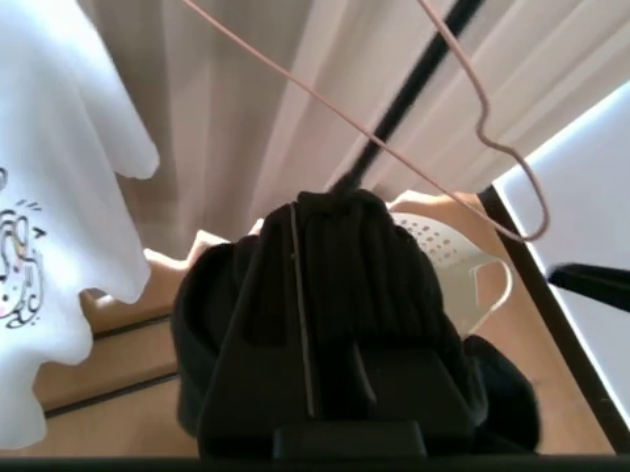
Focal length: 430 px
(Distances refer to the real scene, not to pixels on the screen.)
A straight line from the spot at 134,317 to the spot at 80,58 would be 94.2 cm long.
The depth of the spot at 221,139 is 85.9 cm.
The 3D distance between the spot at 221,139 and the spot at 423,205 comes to 104.0 cm.
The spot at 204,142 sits 83.7 cm from the camera.
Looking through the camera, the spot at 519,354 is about 151.6 cm away.
